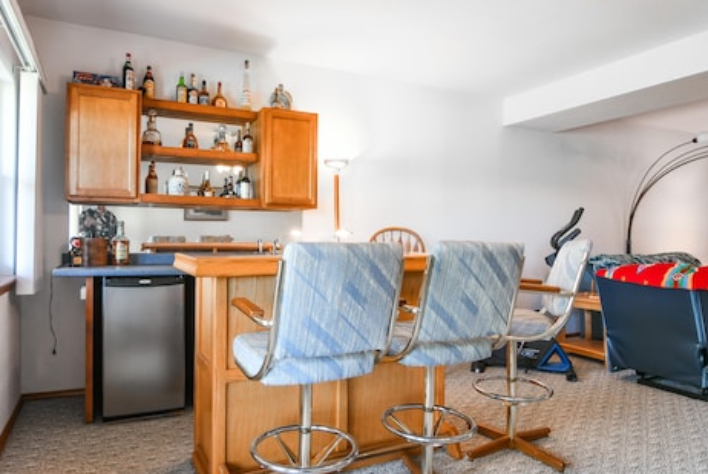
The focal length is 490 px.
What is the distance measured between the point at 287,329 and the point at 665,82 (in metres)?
3.83

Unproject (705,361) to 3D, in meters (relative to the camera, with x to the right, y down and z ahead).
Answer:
(2.29, 0.81, 3.32)

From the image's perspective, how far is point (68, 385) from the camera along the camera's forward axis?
3393mm

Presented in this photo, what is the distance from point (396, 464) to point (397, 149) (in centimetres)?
304

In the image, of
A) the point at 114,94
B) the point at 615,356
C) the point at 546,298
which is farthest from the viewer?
the point at 615,356

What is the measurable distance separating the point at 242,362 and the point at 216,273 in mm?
359

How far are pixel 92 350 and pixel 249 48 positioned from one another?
8.23 ft

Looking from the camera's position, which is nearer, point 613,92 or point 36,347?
point 36,347

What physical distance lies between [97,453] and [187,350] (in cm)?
87

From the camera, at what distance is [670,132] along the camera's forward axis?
6.64 metres

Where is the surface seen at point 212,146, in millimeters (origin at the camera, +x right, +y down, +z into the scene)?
(-1122, -713, 3830)

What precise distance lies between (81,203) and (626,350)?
13.5ft

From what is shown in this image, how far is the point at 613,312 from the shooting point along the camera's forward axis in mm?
3792

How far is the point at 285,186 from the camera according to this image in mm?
3763

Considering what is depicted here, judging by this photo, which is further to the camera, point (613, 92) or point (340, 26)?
point (613, 92)

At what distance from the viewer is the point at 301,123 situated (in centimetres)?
381

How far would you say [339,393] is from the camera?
2276 millimetres

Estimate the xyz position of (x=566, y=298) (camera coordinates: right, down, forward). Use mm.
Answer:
(1019, 296, 2424)

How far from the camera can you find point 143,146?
11.2 feet

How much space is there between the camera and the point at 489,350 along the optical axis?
2.04 m

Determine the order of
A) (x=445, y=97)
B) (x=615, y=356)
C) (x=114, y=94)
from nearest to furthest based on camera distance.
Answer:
1. (x=114, y=94)
2. (x=615, y=356)
3. (x=445, y=97)

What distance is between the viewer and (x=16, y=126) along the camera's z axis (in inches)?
112

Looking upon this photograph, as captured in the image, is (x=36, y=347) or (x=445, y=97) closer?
(x=36, y=347)
